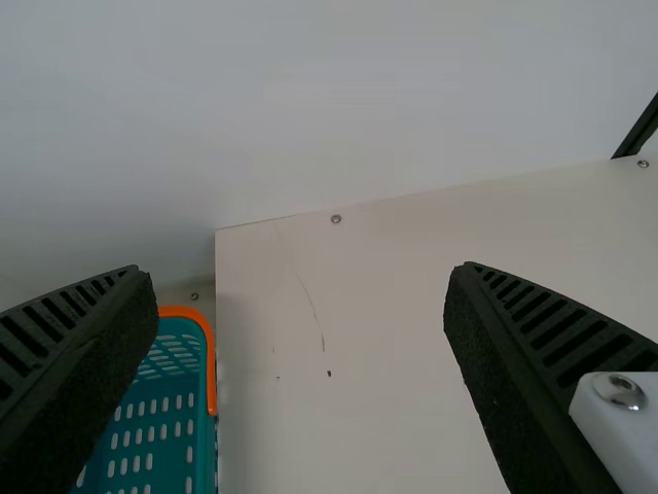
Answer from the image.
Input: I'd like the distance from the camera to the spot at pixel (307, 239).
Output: Approx. 54.3 cm
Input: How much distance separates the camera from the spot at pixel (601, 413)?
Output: Approx. 6.0 cm
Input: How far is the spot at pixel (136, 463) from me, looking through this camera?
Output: Approx. 55.1 cm
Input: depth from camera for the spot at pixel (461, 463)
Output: Approx. 38.8 cm
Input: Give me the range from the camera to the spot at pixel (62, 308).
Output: Approx. 8.9 cm
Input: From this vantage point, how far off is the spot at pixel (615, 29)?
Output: Approx. 39.9 cm
